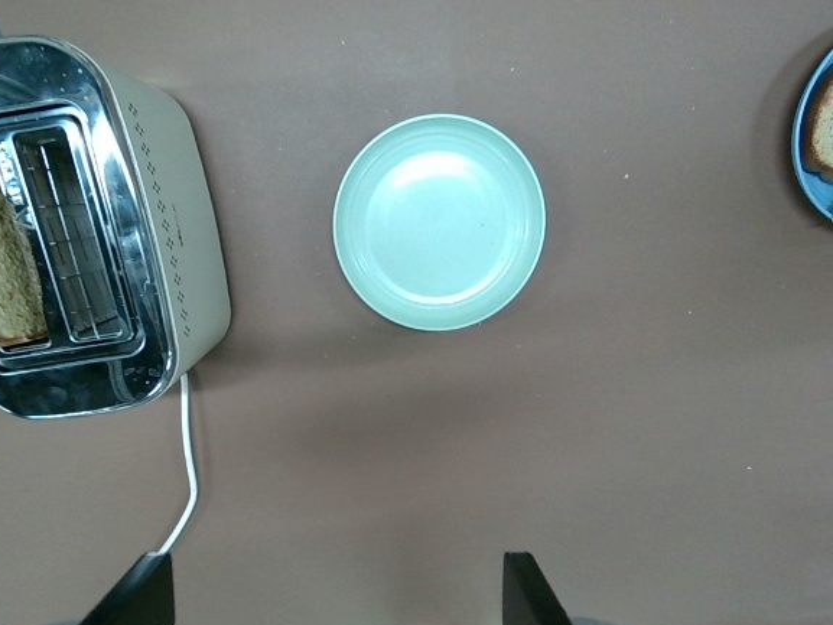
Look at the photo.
What sign is the toaster's horizontal offset from centre if rightward counts as positive, negative or positive?

negative

Would the toaster be on the left or right hand side of a person looking over the camera's shoulder?

left

